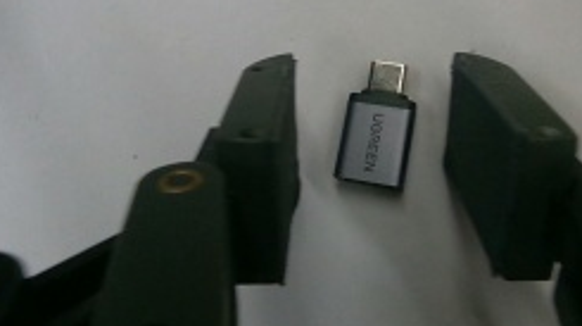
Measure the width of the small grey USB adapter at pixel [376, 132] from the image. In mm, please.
14
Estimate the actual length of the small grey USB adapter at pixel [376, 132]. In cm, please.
2.7
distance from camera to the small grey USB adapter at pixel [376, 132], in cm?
10.5
